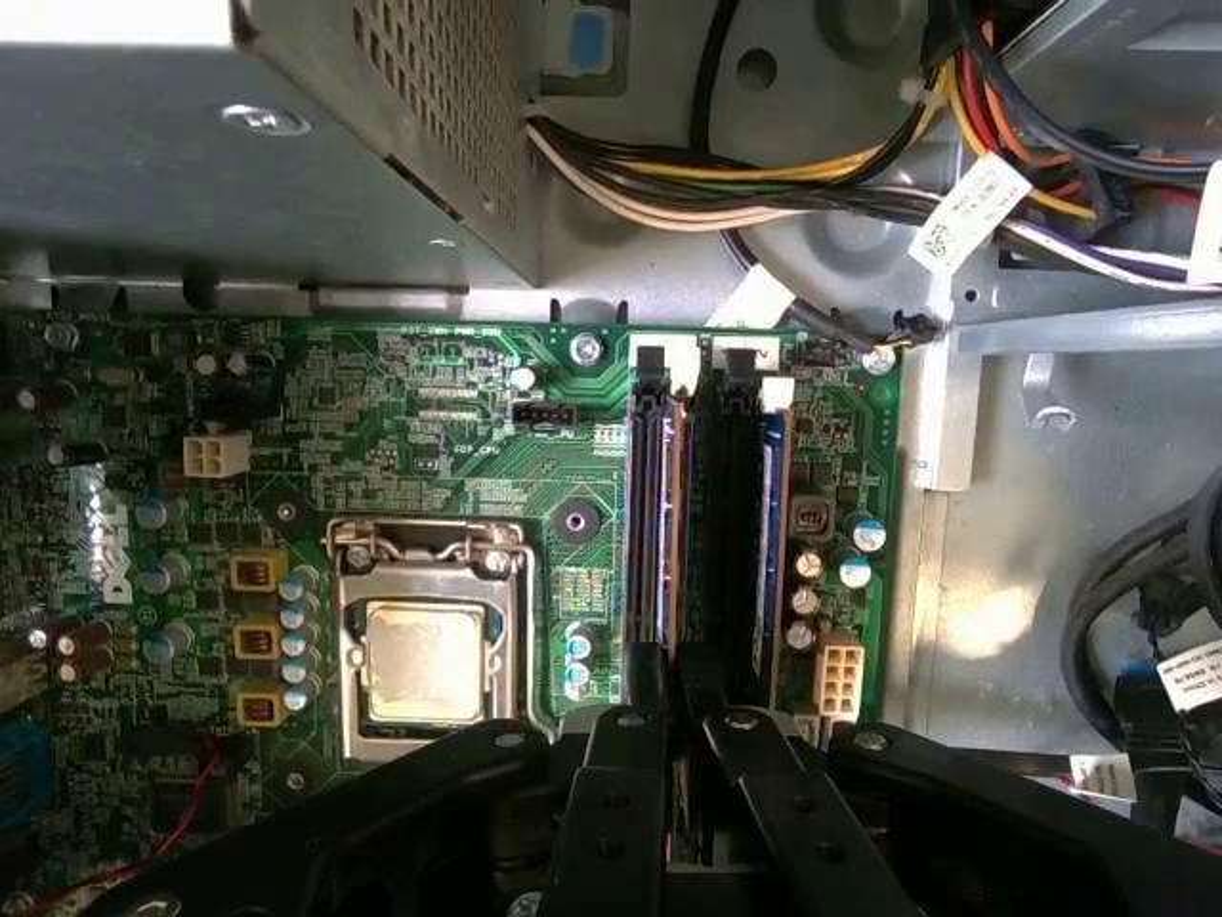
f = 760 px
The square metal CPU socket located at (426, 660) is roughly 31 mm across.
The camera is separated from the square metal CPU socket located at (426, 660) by 194 mm.
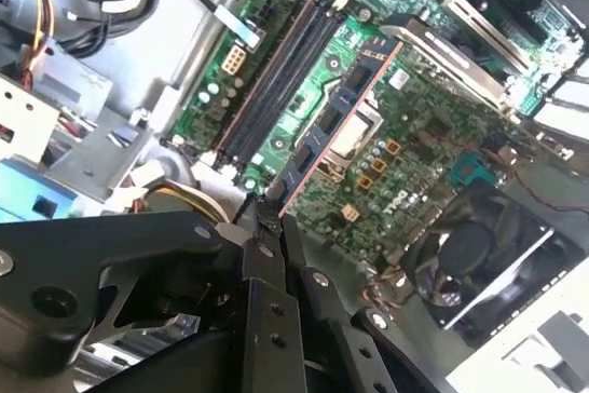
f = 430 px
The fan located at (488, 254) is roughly 91 mm across.
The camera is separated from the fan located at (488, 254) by 284 mm.
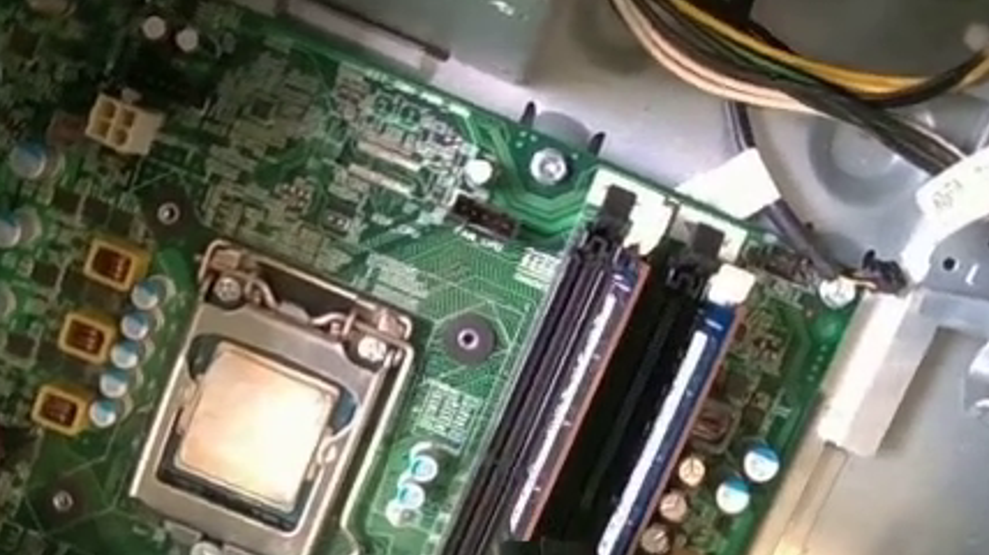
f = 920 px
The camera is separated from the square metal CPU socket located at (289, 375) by 210 mm.
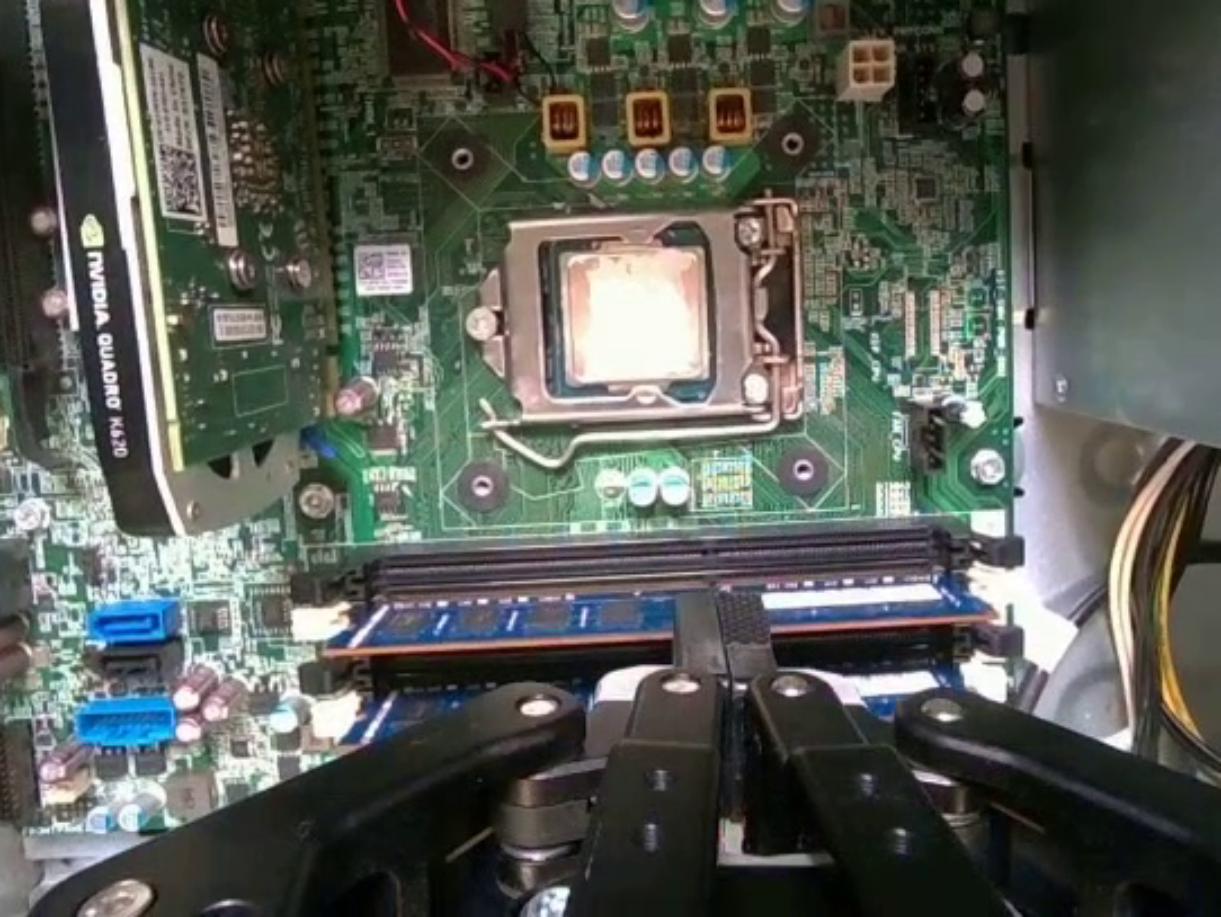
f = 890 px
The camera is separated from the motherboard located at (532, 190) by 202 mm.
